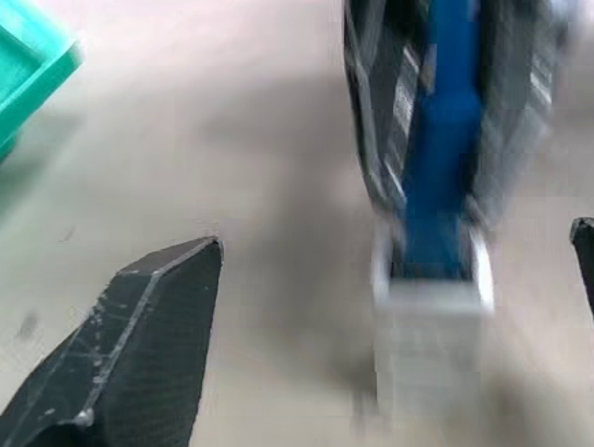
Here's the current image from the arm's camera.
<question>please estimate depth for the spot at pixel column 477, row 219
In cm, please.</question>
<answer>8.5 centimetres</answer>
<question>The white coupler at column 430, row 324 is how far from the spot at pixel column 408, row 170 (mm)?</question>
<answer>26 millimetres</answer>
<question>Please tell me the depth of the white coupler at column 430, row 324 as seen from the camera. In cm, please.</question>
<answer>8.9 centimetres</answer>
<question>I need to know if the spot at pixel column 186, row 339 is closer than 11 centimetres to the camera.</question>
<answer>Yes</answer>
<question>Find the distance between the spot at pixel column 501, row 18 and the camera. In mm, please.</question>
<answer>81 millimetres</answer>
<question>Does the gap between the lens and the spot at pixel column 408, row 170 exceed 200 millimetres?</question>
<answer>No</answer>
